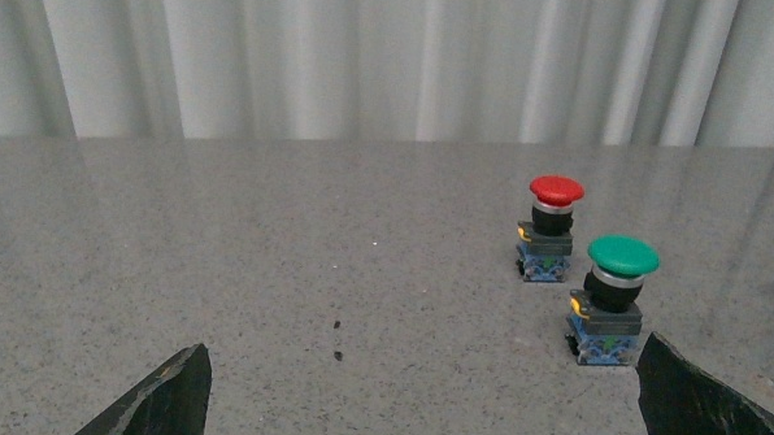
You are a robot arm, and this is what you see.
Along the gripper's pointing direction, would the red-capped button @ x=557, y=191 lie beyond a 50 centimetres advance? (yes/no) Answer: No
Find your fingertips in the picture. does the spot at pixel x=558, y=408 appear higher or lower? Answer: Lower
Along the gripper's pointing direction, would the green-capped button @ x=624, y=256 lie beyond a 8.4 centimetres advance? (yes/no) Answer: Yes
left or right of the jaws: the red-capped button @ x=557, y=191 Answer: Right
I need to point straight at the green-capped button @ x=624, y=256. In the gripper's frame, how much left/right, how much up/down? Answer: 13.6 centimetres right / 8.1 centimetres down
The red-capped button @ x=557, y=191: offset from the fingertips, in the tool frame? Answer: 12.7 centimetres right / 8.1 centimetres down / 26.4 centimetres forward
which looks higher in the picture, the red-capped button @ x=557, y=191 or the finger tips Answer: The red-capped button @ x=557, y=191
